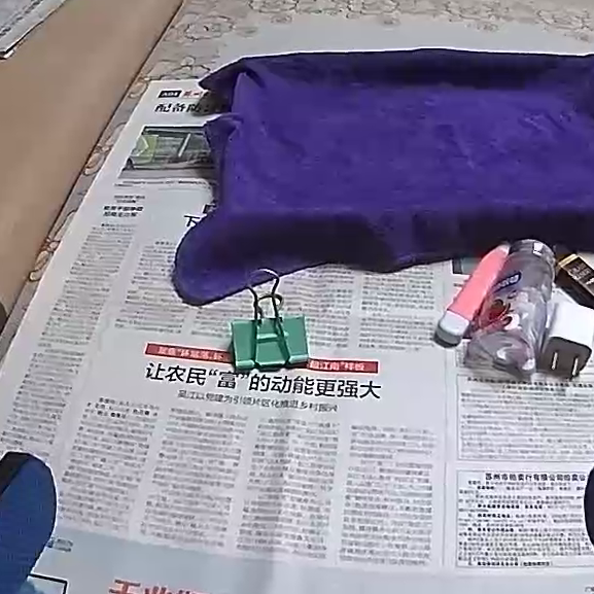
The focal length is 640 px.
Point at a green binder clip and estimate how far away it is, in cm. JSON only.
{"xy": [271, 341], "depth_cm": 34.8}
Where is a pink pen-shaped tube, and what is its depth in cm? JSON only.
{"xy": [454, 322], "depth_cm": 35.7}
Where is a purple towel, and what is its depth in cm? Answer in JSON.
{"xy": [380, 160], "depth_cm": 46.6}
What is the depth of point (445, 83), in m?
0.53
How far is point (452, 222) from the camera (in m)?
0.38
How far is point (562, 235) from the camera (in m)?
0.40
